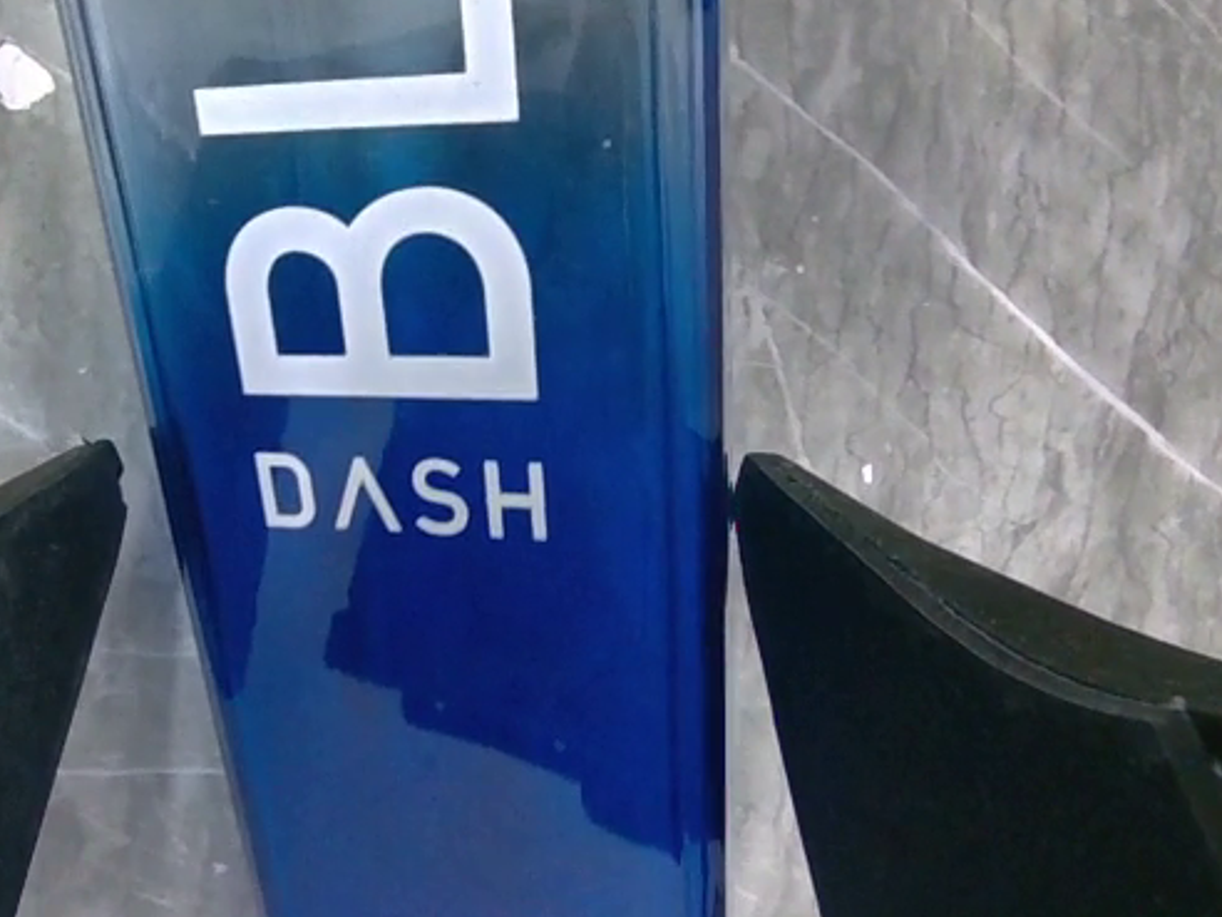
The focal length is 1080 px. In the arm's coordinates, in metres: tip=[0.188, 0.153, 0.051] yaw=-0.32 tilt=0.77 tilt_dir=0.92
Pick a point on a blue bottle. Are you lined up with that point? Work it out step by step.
Blue bottle: at (393, 50)
Where the gripper would land, going straight down: (420, 478)
Error right in the image: about -0.015 m
Error up in the image: about 0.051 m
Image right, in the arm's axes = (cos(yaw), sin(yaw)) = (cos(-0.32), sin(-0.32)) = (0.949, -0.315)
Image up, in the arm's axes = (-sin(yaw), cos(yaw)) = (0.315, 0.949)
Move = error right * image right + error up * image up = -0.015 * (0.949, -0.315) + 0.051 * (0.315, 0.949) = (0.002, 0.053) m
Target = tip + move = (0.188, 0.153) + (0.002, 0.053) = (0.190, 0.206) m
Length of the move = sqrt(0.002^2 + 0.053^2) = 0.053 m
Lined up (within 0.02 m)? 0.053 >= 0.02, so no
